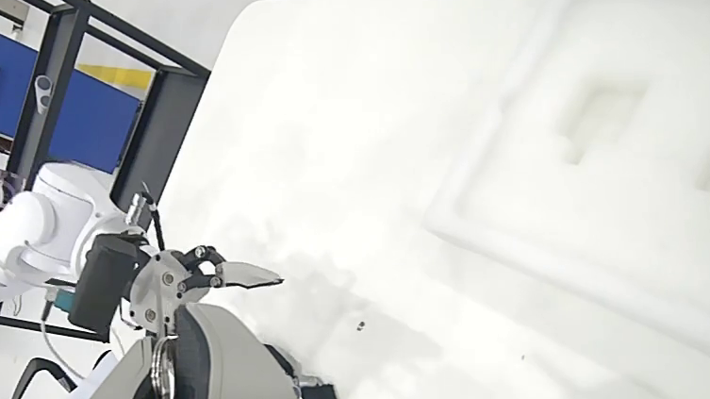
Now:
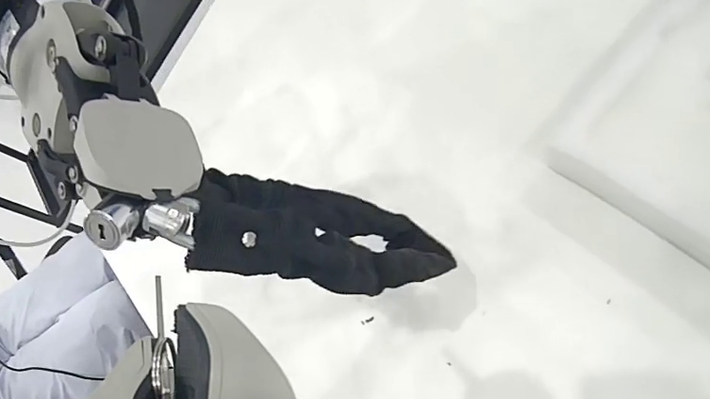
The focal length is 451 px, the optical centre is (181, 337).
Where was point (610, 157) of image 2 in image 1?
[480, 224]
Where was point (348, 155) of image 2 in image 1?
[291, 255]
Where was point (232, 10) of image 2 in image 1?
[196, 149]
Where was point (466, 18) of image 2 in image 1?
[363, 123]
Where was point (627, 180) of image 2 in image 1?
[498, 242]
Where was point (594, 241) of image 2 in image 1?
[499, 299]
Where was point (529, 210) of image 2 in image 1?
[439, 280]
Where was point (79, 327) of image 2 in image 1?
out of view
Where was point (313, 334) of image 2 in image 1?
out of view
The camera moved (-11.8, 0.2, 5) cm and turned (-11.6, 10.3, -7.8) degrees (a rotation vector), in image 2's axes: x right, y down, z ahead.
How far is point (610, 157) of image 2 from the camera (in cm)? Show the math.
Match in image 1: (480, 224)
Lens distortion: too large to triangulate
Estimated depth ≈ 27.9 cm
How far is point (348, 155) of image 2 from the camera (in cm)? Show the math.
Match in image 1: (291, 255)
Lens distortion: small
With the camera's turn undone = (291, 255) rotated by (11.6, -10.3, 7.8) degrees = (228, 171)
Shift in x = 228 - 348 = -120 px
Pixels from centre = 228 - 181 = 47 px
Depth = (focal length * move right - pixels from centre * move ahead) / shift = (451 * (-11.8) - 47 * 5) / (-120) = (-5321.8 - 235) / (-120) = -5556.8 / (-120) = 46.3 cm
